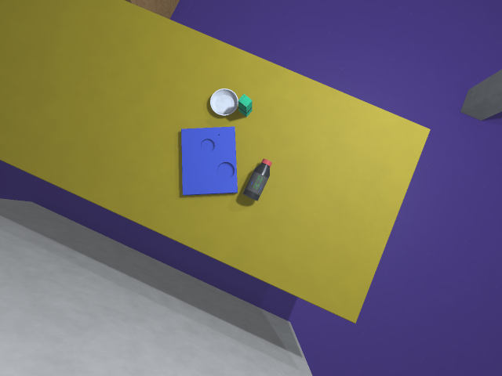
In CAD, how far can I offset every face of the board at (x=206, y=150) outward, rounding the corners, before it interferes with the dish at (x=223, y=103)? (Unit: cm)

3.6

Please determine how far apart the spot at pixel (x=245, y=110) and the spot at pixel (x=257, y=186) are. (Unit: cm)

22.9

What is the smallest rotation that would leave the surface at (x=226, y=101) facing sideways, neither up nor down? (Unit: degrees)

90

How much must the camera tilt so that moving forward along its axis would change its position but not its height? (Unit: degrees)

83

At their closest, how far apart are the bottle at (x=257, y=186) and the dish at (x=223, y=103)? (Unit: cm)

17.2

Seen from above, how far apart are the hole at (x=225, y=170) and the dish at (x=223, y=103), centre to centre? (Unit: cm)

21.4

